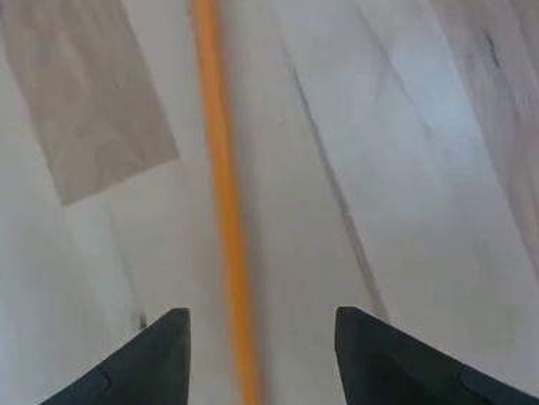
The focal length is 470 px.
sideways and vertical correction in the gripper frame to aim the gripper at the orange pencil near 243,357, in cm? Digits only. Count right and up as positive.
[-0.2, -3.2]
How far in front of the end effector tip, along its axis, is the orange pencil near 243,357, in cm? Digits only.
3.4
